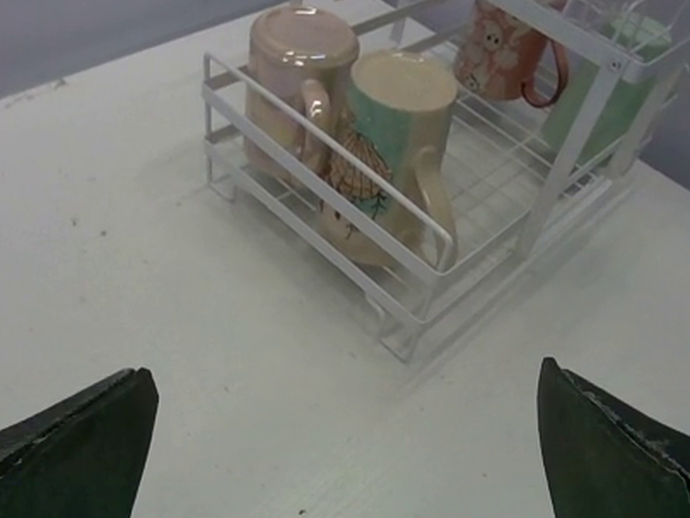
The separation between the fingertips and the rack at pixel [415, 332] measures 35.0 cm.
